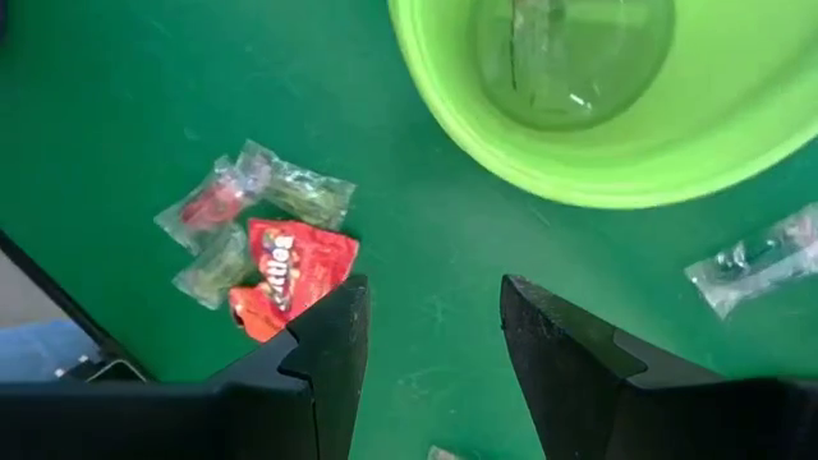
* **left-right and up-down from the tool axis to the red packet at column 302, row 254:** left: 3.2 in, then down: 2.3 in
